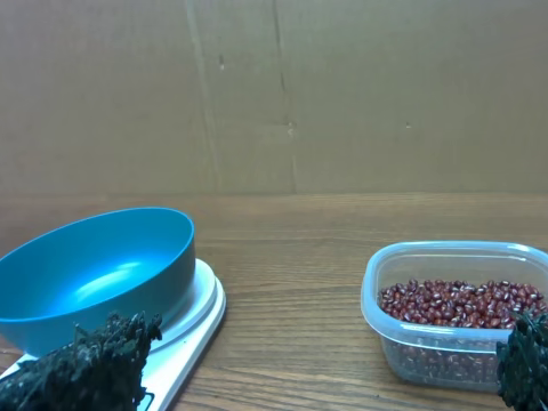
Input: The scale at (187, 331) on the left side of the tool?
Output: Yes.
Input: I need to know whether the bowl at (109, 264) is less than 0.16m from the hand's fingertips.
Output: No.
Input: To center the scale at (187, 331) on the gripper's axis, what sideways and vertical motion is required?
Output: 12.8cm to the left / 16.8cm down.
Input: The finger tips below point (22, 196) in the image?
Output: Yes.
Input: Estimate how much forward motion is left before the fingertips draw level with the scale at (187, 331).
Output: 17.7cm.
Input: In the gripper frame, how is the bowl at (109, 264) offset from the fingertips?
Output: 23.3cm to the left / 14.6cm down / 24.9cm forward.
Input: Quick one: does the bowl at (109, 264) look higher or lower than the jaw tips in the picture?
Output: Higher.
